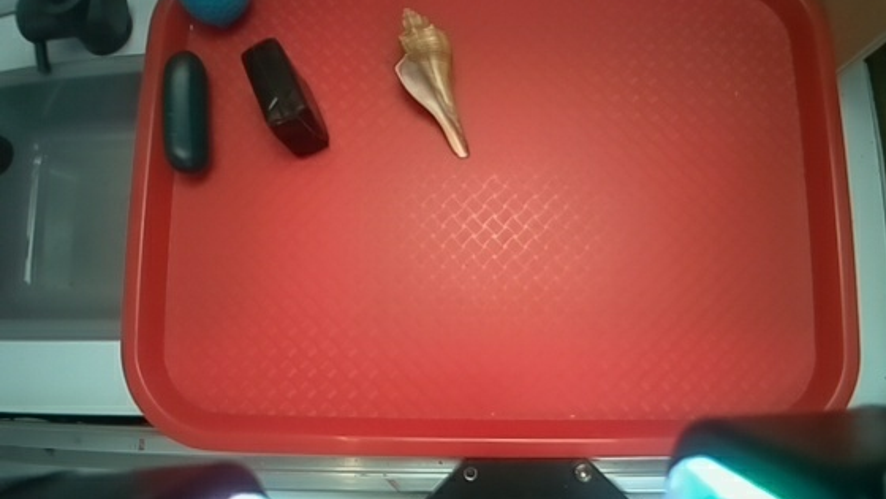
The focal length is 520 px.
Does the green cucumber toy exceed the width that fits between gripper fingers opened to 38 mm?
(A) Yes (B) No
(B) No
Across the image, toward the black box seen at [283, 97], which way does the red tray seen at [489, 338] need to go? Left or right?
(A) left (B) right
(A) left
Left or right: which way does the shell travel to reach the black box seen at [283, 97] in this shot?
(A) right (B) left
(B) left
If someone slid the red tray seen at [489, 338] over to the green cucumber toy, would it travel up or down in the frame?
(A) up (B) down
(A) up
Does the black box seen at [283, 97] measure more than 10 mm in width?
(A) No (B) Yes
(B) Yes
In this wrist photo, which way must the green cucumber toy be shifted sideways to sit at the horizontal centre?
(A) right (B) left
(A) right
